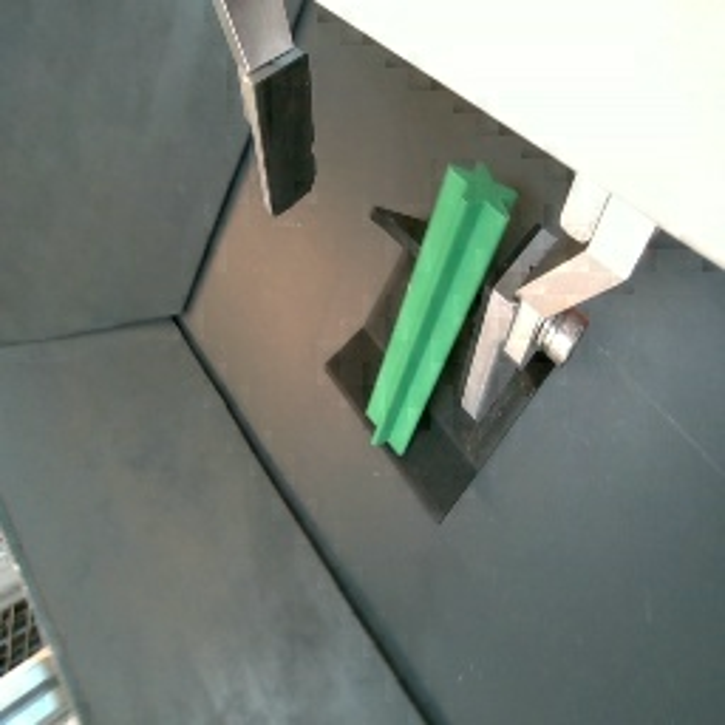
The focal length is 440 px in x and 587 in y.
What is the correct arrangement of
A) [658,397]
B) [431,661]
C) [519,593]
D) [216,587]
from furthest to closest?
[216,587], [431,661], [519,593], [658,397]

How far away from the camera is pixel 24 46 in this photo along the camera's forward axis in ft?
1.141

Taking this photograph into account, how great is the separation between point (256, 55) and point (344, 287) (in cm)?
23.9

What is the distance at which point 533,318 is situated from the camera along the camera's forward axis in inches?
4.16

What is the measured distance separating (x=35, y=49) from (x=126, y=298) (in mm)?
172

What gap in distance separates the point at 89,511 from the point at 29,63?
28.8 cm

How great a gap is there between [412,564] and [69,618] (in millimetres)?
293

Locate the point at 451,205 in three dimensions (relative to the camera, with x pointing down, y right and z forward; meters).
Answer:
(-0.057, 0.047, 0.214)

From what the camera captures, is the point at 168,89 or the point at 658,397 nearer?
the point at 658,397

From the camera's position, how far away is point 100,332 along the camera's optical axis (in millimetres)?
467

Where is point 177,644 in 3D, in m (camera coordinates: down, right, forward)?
(0.178, -0.149, 0.367)

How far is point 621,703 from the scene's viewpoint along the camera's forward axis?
11.22 inches

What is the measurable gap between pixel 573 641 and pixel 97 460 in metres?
0.418

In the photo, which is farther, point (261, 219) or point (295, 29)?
point (261, 219)

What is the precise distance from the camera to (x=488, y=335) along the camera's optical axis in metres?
0.117

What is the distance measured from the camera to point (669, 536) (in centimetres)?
26.3

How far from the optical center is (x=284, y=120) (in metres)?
0.138

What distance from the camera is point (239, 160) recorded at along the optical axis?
407 mm

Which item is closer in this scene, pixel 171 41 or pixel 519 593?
pixel 519 593

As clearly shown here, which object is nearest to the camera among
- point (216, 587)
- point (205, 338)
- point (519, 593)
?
point (519, 593)

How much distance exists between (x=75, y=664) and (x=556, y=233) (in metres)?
0.446

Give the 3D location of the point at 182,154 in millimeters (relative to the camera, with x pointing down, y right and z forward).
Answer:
(-140, -154, 394)

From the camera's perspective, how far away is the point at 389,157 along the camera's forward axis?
33.3 centimetres
